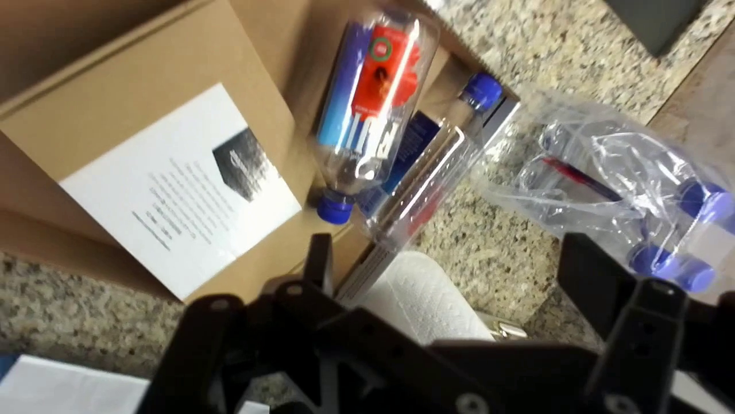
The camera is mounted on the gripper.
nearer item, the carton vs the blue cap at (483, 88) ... the carton
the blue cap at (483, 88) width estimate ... 31 millimeters
